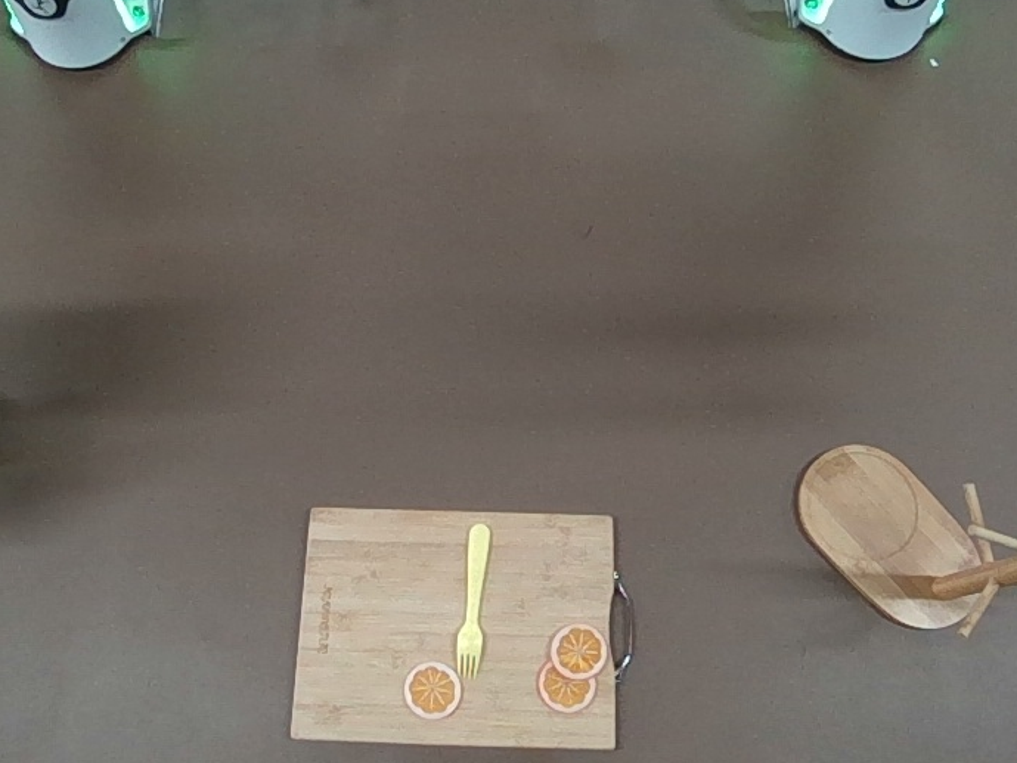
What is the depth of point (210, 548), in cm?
106.9
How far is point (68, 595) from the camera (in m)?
1.05
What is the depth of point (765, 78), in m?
1.27
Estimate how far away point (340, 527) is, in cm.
105.6
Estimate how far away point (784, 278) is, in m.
1.17
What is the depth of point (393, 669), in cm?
100.3
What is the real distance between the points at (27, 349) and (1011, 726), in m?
1.16
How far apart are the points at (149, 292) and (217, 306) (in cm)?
8.7
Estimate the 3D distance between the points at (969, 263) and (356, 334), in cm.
74.3
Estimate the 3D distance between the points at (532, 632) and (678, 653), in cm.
15.6
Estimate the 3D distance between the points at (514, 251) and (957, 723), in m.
0.70
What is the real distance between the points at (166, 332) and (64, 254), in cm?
17.6
